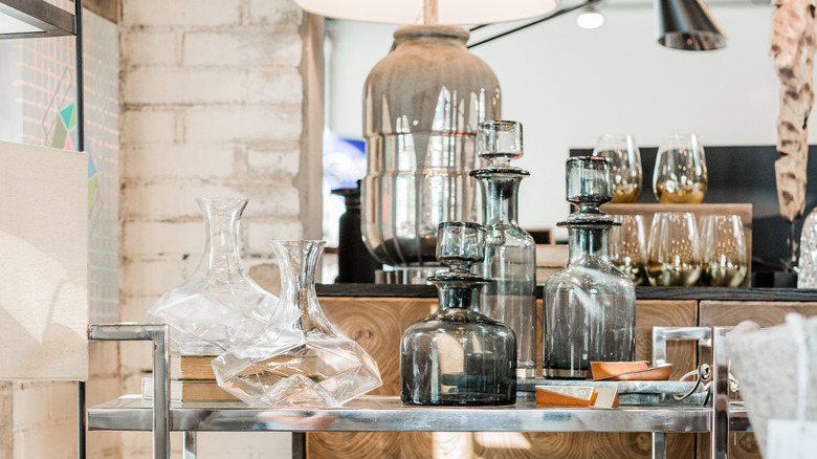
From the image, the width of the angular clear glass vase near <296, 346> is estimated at 0.2 m.
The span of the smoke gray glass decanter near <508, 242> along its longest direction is 0.3 m.
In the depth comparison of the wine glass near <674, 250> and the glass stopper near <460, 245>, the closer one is the glass stopper.
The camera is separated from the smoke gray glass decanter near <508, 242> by 1.9 m.
